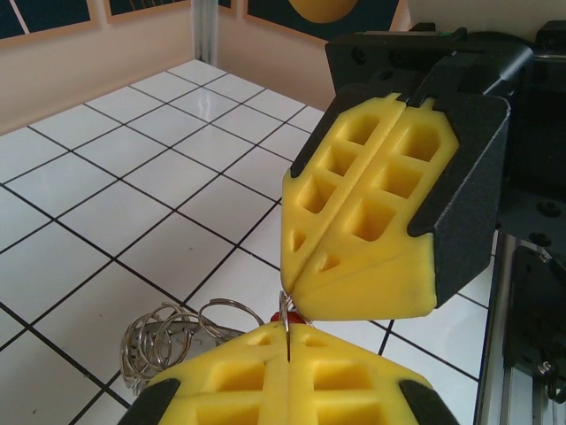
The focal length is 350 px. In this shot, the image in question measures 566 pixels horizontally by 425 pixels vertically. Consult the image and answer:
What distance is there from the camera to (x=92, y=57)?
2.032ft

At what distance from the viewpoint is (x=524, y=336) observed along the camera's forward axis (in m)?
0.387

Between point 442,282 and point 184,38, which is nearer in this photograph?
point 442,282

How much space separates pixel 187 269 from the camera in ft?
1.310

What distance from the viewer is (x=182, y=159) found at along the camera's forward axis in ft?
1.765

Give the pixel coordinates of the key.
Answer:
(281,317)

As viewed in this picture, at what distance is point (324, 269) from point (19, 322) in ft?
1.188

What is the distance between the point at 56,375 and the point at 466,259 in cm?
34.6

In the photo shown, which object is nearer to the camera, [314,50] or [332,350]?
[332,350]

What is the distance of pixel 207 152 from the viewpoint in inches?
22.05

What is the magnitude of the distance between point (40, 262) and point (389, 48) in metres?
0.411

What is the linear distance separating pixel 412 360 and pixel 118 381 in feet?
0.933

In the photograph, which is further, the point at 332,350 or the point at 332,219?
the point at 332,219

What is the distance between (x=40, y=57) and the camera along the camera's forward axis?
546mm

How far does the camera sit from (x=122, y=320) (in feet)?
1.133

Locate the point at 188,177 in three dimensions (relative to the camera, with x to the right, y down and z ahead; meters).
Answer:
(-0.135, -0.054, 0.510)

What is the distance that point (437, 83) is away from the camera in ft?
0.314

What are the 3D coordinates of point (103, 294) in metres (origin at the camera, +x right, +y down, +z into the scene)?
(-0.185, 0.083, 0.362)
